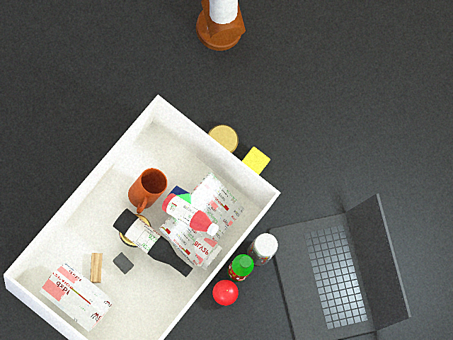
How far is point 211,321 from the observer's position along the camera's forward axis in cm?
358.6

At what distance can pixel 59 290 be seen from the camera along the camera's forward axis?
3.45 meters

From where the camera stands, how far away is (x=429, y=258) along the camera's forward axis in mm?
3701

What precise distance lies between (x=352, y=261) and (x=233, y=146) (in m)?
0.44

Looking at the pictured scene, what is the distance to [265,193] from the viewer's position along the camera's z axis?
3.52m

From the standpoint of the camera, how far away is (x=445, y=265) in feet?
12.15

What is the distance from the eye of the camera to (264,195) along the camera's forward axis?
3.55 m

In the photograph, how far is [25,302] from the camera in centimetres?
349.7

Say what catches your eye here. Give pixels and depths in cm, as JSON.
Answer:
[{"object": "laptop", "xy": [340, 274], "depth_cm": 364.6}, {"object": "book", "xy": [214, 208], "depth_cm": 357.1}]

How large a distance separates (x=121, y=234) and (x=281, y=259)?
1.413 feet

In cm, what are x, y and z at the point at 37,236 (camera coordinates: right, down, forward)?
(-46.3, 16.4, 335.9)

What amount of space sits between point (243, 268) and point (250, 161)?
32.6cm

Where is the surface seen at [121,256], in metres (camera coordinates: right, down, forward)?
(-0.274, 0.224, 3.561)

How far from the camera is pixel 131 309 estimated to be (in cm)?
356.4

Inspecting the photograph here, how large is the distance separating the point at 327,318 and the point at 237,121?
1.921 ft
